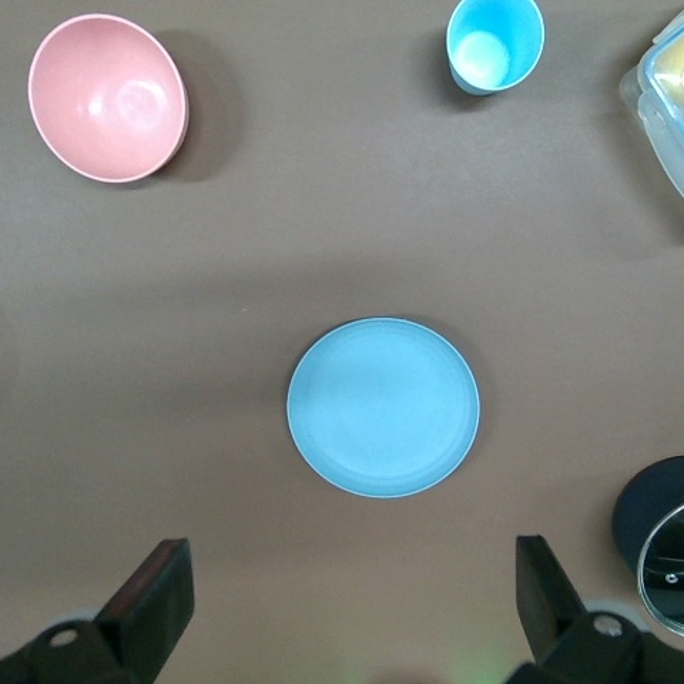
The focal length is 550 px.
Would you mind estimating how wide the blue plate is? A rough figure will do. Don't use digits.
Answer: Two hundred four millimetres
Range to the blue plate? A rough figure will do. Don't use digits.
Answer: Five hundred ninety-three millimetres
